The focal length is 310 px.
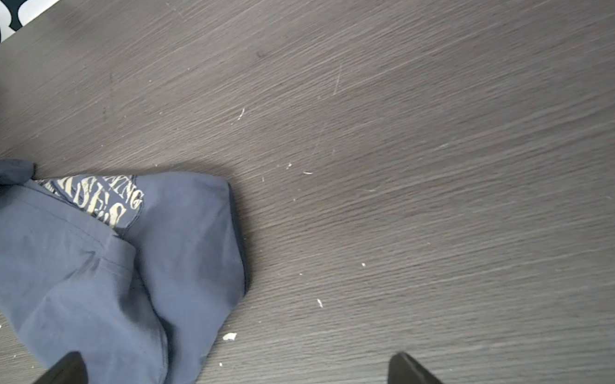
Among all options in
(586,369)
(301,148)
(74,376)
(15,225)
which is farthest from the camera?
(15,225)

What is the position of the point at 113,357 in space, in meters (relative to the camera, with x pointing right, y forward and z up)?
(-0.168, 0.242, -0.135)

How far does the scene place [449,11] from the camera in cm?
27.1

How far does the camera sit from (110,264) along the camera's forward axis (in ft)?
0.801

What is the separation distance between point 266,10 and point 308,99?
11.1 centimetres

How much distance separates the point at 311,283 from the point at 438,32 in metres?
0.209

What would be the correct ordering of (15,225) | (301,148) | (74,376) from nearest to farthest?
1. (74,376)
2. (301,148)
3. (15,225)

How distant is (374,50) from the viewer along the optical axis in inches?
10.98

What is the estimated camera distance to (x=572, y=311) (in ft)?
0.713

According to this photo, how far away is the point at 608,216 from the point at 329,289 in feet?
0.548

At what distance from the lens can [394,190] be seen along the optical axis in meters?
0.252

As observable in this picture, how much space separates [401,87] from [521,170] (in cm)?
9.5

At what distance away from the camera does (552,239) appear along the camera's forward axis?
226 millimetres

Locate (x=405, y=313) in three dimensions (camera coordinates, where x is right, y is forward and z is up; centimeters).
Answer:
(6.4, 23.4, -7.9)

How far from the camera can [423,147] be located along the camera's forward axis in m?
0.254

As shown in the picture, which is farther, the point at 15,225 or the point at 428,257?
the point at 15,225

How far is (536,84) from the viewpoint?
0.246 m

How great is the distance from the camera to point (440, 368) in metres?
0.224

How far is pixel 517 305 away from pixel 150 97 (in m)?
0.367

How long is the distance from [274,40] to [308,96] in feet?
0.232

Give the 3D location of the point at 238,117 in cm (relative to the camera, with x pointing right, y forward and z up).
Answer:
(-7.0, 29.8, 6.8)

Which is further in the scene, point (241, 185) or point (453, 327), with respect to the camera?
point (241, 185)
